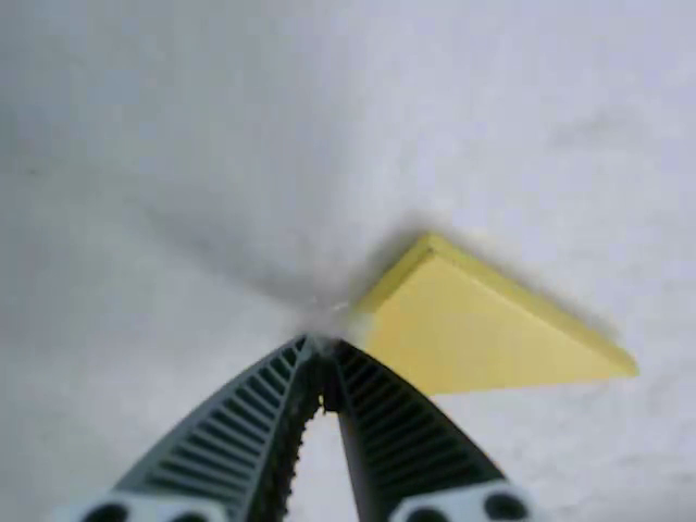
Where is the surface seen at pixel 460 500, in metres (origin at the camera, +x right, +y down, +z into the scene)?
(0.018, 0.038, 0.077)

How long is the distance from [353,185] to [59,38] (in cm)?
5.8

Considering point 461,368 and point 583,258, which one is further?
point 461,368

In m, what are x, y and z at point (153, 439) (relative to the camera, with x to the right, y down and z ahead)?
(-0.064, 0.059, 0.162)

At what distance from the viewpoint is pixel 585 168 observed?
0.321 feet

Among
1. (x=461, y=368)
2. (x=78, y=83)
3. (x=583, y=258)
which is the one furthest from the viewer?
(x=461, y=368)

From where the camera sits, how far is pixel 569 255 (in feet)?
0.366

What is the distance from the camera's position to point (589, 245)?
0.110 metres

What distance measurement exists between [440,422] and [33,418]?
134mm

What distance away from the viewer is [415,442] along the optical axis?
0.306 ft

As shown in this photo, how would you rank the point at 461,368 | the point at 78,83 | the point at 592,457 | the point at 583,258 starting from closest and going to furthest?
the point at 78,83, the point at 583,258, the point at 461,368, the point at 592,457

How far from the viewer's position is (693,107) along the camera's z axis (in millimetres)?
90

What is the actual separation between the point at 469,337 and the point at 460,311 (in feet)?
0.033

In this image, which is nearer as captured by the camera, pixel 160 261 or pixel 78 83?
pixel 78 83

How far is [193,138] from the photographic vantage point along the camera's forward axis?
9.5cm

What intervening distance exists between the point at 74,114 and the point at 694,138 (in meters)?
0.118

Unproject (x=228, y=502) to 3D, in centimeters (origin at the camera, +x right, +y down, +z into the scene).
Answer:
(-1.9, 3.9, 8.0)

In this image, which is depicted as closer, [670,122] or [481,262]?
[670,122]

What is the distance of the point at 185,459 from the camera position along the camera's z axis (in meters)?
0.086

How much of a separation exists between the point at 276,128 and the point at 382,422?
62mm

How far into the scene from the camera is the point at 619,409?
14.7 centimetres

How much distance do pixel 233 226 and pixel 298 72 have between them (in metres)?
0.037

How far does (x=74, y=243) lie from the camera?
0.112 m
